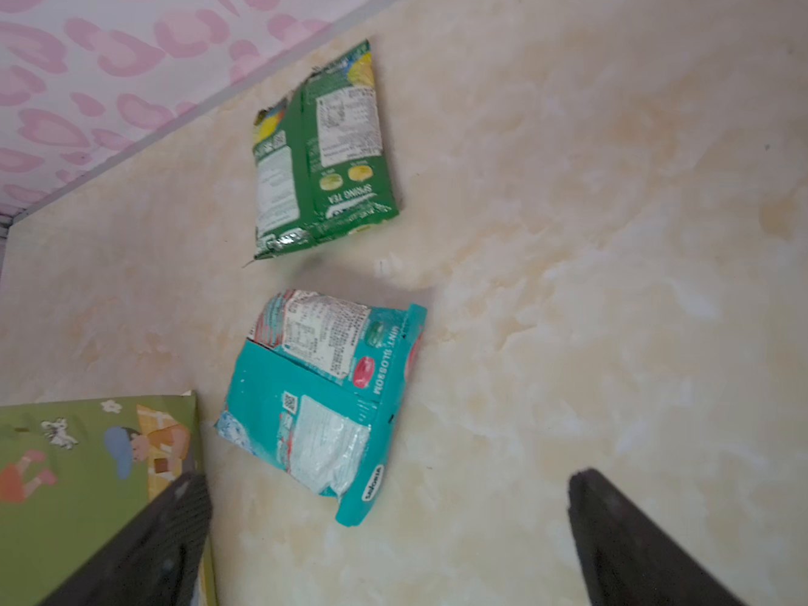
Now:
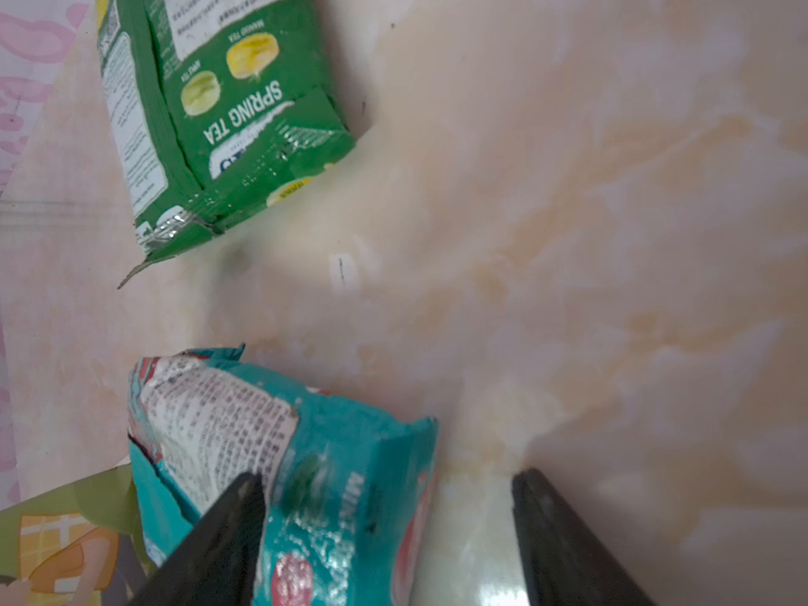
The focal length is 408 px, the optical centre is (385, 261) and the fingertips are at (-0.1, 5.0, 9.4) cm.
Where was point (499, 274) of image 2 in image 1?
[450, 266]
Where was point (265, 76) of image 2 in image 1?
[365, 182]
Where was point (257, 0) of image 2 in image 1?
[365, 153]
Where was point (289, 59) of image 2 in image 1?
[377, 178]
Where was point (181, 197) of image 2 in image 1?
[304, 224]
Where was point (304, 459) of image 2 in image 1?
[373, 323]
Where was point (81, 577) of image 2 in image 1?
[172, 447]
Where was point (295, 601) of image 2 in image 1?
[365, 375]
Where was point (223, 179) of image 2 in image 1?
[332, 219]
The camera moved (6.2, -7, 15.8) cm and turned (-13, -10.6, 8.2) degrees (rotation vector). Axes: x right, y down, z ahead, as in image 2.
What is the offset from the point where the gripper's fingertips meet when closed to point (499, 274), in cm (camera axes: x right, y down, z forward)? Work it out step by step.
Same point in image 1: (450, 266)
Lens distortion: small
Without the rotation = (450, 266) rotated by (13, 10.6, -8.2) degrees = (527, 154)
Shift in y = 154 - 274 = -120 px
Pixels from centre = 154 - 261 = -107 px
Depth = (focal length * move down - pixels from centre * move ahead) / shift = (408 * (-7) - (-107) * 15.8) / (-120) = (-2856 - (-1690.6)) / (-120) = -1165.4 / (-120) = 9.7 cm
Right of the camera = (x - centre x) * depth / focal length = (499 - 385) * 9.7 / 408 = 2.7 cm
Down from the camera = (y - centre y) * depth / focal length = (274 - 261) * 9.7 / 408 = 0.3 cm
Offset = (right, down, depth) - fingertips = (2.7, 0.3, 9.7) - (-0.1, 5.0, 9.4) = (2.8, -4.7, 0.3) cm
If I closed now, would that point be between the fingertips? no
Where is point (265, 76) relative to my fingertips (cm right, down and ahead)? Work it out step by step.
Same point in image 1: (365, 182)
Lens distortion: small
Without the rotation = (365, 182) rotated by (13, 10.6, -8.2) degrees = (423, 77)
Shift in x = 423 - 265 = 158 px
Pixels from centre = 423 - 385 = 38 px
Depth = (focal length * move right - pixels from centre * move ahead) / shift = (408 * 6.2 - 38 * 15.8) / 158 = (2529.6 - 600.4) / 158 = 1929.2 / 158 = 12.2 cm
Right of the camera ≈ -3.6 cm
Down from the camera ≈ -5.2 cm
Offset = (right, down, depth) - fingertips = (-3.6, -5.2, 12.2) - (-0.1, 5.0, 9.4) = (-3.5, -10.2, 2.8) cm
If I closed now, would that point be between the fingertips? no
